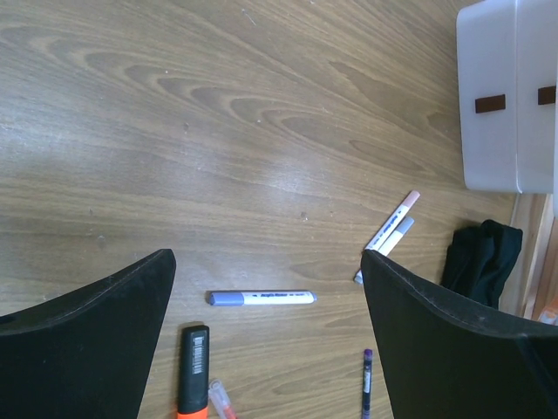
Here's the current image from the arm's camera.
[request] Which one is more distant from the lens: the point at [248, 61] or the point at [114, 171]?
[reply] The point at [248, 61]
[request] what depth is the point at [70, 16] at
[reply] 0.227 meters
[request] How much distance separates the camera from the point at [85, 150]?
[reply] 0.241 meters
[request] How far is the point at [114, 171] to the point at [70, 16]?
[reply] 0.106 meters
[request] Give the depth of the point at [112, 291] relative to the camera.
[reply] 0.096 meters
[request] Report the depth value at the point at [389, 297].
[reply] 0.114 meters
[request] How far away from the viewer does the point at [399, 331] sit?
[reply] 0.104 meters
